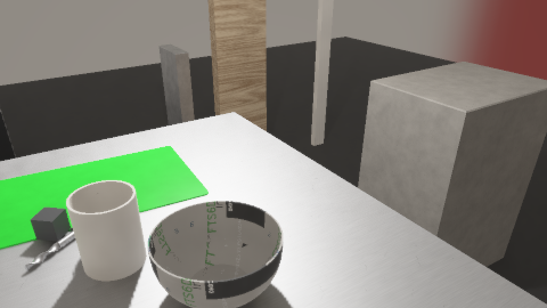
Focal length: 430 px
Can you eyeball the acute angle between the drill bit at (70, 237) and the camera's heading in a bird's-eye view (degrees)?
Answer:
About 23°.
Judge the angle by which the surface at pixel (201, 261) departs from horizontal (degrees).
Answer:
About 37°.
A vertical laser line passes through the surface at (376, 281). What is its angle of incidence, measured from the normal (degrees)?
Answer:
About 0°.
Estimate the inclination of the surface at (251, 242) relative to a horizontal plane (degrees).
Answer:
About 57°.
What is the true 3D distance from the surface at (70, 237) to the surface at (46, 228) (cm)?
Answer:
About 3.4 cm.
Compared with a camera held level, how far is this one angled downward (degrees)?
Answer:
About 25°.
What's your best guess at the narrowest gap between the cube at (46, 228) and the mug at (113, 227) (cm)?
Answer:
About 4.6 cm.
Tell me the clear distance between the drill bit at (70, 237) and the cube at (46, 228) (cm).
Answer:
About 0.6 cm.
